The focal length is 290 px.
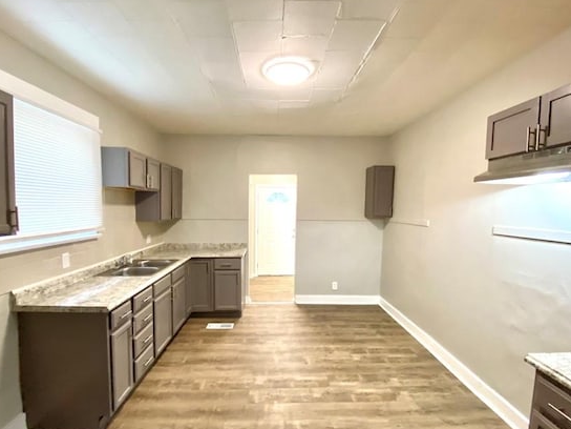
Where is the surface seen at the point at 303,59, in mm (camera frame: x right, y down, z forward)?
(130, -1149, 2238)

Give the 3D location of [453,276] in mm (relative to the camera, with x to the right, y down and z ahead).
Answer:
(1679, 622, 2973)

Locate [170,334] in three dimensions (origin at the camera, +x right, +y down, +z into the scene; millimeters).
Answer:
(-1295, 1352, 3181)

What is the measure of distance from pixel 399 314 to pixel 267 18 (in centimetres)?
391

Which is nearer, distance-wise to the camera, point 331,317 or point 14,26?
point 14,26

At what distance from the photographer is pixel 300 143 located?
15.8 feet

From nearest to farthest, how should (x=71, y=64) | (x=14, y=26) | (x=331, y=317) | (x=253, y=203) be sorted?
1. (x=14, y=26)
2. (x=71, y=64)
3. (x=331, y=317)
4. (x=253, y=203)

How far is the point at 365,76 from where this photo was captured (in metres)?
2.55

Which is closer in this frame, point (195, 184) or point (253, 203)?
point (195, 184)

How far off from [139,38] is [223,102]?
1280 millimetres

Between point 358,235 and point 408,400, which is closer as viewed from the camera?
point 408,400

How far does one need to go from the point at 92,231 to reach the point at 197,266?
158 centimetres

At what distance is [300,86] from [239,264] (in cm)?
250

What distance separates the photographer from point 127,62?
2267mm

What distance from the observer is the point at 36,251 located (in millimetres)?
2074

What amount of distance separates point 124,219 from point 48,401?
6.43ft

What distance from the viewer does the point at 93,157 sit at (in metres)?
2.77

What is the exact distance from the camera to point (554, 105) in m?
1.58

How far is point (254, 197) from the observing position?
255 inches

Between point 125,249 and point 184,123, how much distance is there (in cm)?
184

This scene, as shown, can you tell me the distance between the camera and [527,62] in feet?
7.16

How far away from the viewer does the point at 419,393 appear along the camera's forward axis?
8.26 ft

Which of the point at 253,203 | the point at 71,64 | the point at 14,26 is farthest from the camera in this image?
the point at 253,203
